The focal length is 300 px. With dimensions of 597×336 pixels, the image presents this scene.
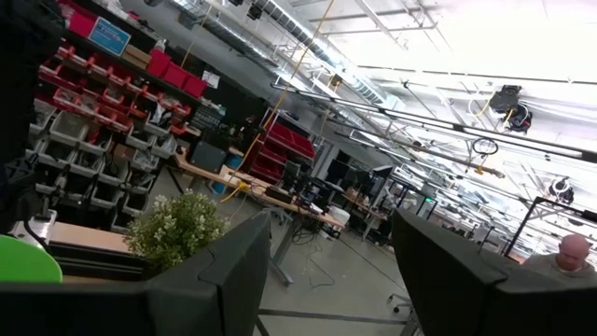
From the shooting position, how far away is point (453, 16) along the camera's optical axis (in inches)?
116.16

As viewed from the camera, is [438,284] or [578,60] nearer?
[438,284]

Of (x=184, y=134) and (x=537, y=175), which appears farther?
(x=537, y=175)

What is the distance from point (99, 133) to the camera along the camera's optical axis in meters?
1.890

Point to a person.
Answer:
(570, 252)

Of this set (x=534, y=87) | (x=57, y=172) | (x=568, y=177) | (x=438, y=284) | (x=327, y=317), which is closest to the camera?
(x=438, y=284)

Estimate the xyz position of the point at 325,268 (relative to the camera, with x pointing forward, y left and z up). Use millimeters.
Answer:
(3554, -293, -1178)

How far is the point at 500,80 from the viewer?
11.414 feet

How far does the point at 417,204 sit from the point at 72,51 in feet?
15.936

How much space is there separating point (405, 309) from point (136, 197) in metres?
3.096

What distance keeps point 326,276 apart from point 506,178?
3.280 m

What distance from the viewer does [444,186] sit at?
496.4cm

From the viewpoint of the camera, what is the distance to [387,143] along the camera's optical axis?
17.477 ft

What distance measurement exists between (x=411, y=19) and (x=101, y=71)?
3074mm

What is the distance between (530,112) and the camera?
3.585 m

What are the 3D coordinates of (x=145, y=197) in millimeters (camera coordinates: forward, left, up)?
(2100, 1089, -200)

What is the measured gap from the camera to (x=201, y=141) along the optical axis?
2.152 metres

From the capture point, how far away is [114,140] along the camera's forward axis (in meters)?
1.950
